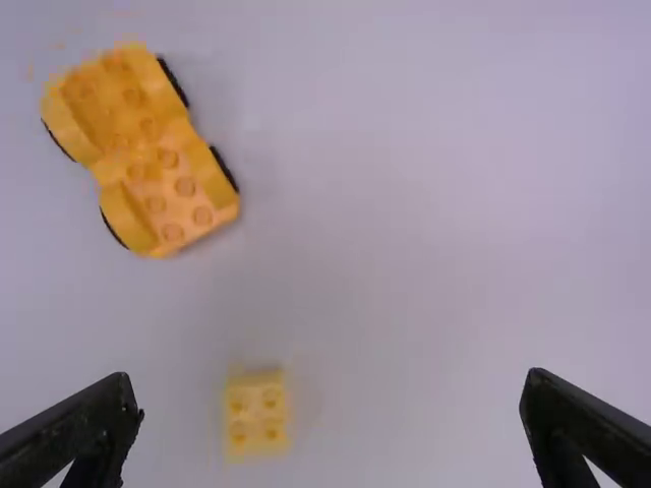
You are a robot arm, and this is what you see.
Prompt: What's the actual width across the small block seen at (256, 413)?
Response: 0.031 meters

